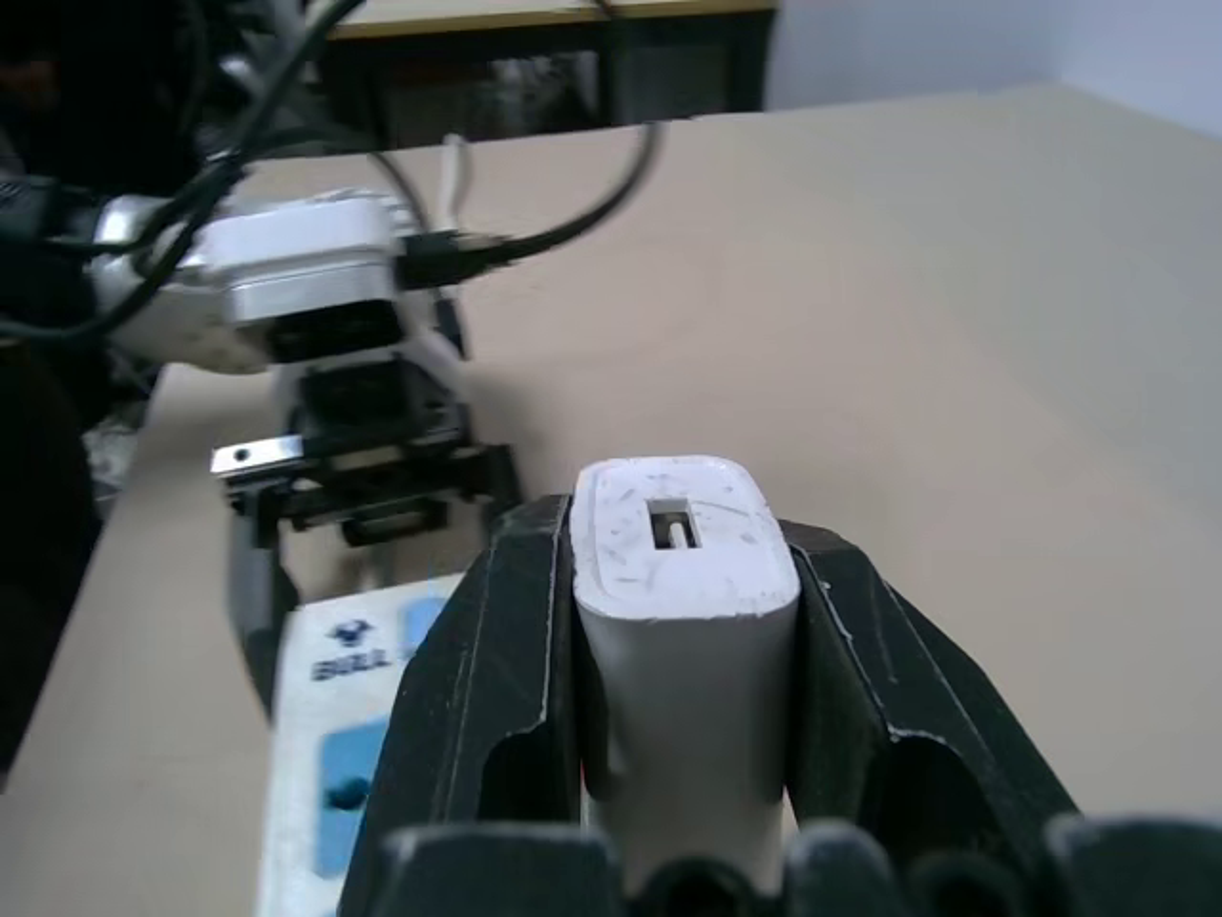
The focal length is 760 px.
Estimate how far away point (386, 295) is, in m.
0.20
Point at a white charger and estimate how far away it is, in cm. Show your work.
Location: (684, 577)
Opposite edges: (600, 680), (789, 668)
Size in pixels = √((789 − 600)² + (680 − 668)²) = 189 px
Real size ≈ 1.8 cm
Distance from the camera = focal length × real size ÷ size in pixels = 760 × 1.8 ÷ 189 = 7.2 cm
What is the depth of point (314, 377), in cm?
24.1
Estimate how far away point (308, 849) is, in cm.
15.2
